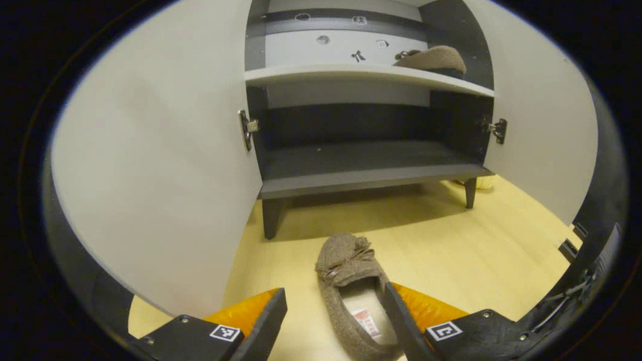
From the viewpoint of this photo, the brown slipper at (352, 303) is 194 mm away.
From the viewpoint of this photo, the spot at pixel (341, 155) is 396 mm away.
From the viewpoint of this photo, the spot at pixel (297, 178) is 292 mm away.
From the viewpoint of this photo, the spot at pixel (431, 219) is 347 mm away.
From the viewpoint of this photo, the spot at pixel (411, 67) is 332 mm away.
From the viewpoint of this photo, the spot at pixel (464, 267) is 222 mm away.
